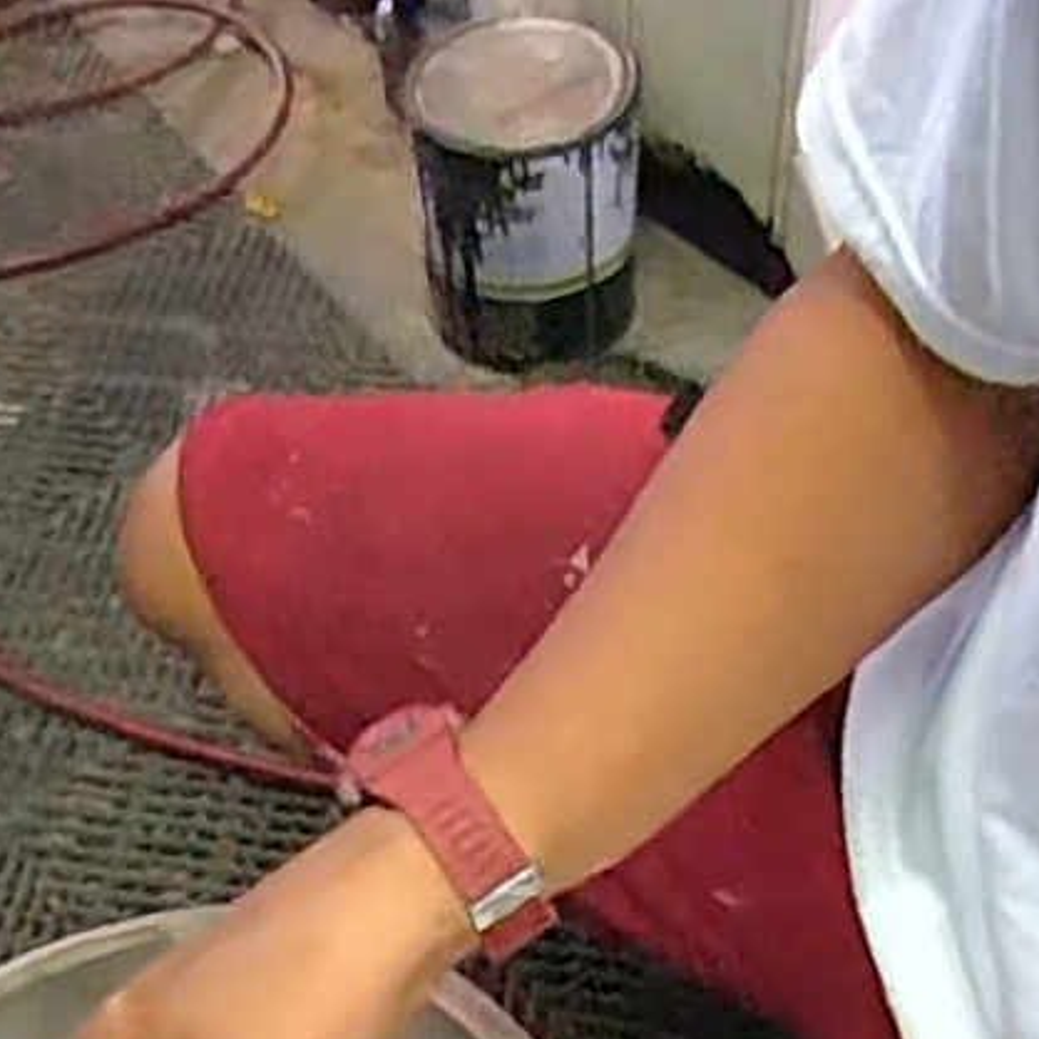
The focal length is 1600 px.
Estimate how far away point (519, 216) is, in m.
1.10
